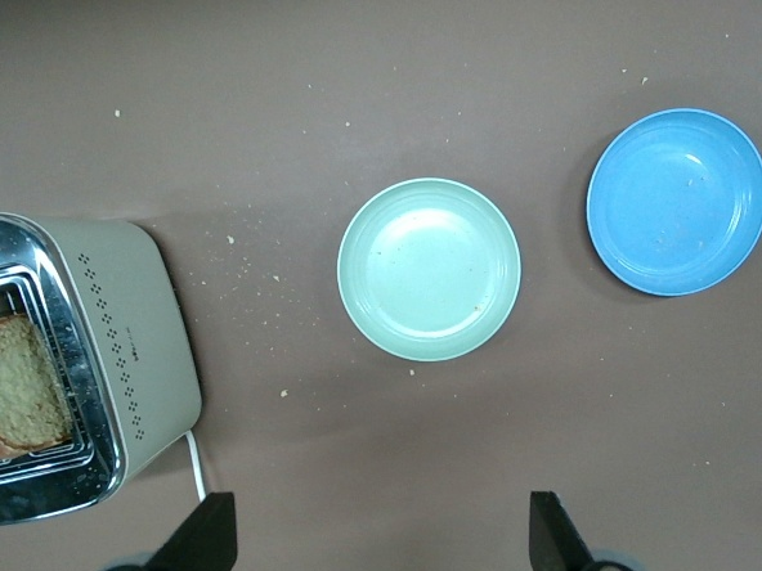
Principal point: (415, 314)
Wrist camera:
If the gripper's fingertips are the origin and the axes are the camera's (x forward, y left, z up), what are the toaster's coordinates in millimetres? [247, 260, 89]
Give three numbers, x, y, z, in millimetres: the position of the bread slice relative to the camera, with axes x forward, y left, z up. [386, 297, -84]
